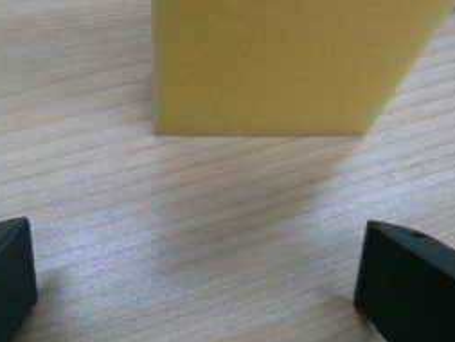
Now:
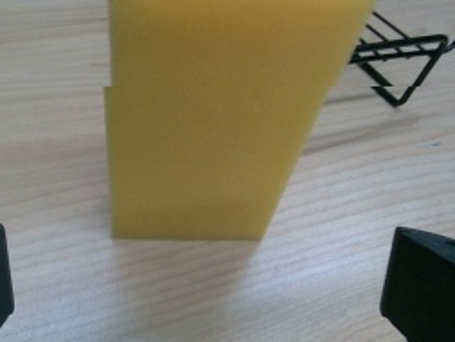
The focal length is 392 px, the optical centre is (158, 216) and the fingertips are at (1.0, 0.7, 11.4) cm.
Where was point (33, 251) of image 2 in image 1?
[47, 153]
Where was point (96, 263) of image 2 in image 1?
[134, 168]
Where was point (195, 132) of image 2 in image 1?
out of view
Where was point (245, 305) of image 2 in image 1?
[350, 223]
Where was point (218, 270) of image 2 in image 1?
[306, 177]
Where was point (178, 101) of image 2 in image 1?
out of view
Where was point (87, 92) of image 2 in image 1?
out of view
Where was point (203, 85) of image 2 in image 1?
out of view
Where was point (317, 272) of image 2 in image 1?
[449, 179]
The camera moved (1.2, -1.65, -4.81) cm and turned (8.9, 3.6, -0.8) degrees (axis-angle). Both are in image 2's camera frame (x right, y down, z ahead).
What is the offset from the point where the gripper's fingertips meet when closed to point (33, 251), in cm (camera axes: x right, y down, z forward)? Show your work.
Match in image 1: (47, 153)
Lens distortion: small
With the camera's turn undone = (47, 153) rotated by (-8.9, -3.6, 0.8) degrees = (22, 212)
Shift in y = 212 - 251 = -39 px
Pixels from centre = 212 - 216 = -4 px
Depth = (focal length * move down - pixels from centre * move ahead) / shift = (392 * (-1.65) - (-4) * (-4.81)) / (-39) = (-646.8 - 19.24) / (-39) = -666.04 / (-39) = 17.1 cm
Right of the camera = (x - centre x) * depth / focal length = (33 - 158) * 17.1 / 392 = -5.5 cm
Down from the camera = (y - centre y) * depth / focal length = (251 - 216) * 17.1 / 392 = 1.5 cm
From the fingertips = (right, down, depth) - fingertips = (-5.5, 1.5, 17.1) - (1.0, 0.7, 11.4) = (-6.5, 0.8, 5.7) cm
Would closing now pinch that exact spot? no
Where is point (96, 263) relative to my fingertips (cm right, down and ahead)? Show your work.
Match in image 1: (134, 168)
Lens distortion: small
With the camera's turn undone = (134, 168) rotated by (-8.9, -3.6, 0.8) degrees = (110, 229)
Shift in y = 229 - 263 = -34 px
Pixels from centre = 229 - 216 = 13 px
Depth = (focal length * move down - pixels from centre * move ahead) / shift = (392 * (-1.65) - 13 * (-4.81)) / (-34) = (-646.8 - (-62.53)) / (-34) = -584.27 / (-34) = 17.2 cm
Right of the camera = (x - centre x) * depth / focal length = (96 - 158) * 17.2 / 392 = -2.7 cm
Down from the camera = (y - centre y) * depth / focal length = (263 - 216) * 17.2 / 392 = 2.1 cm
From the fingertips = (right, down, depth) - fingertips = (-2.7, 2.1, 17.2) - (1.0, 0.7, 11.4) = (-3.7, 1.4, 5.8) cm
Would closing now pinch that exact spot? no
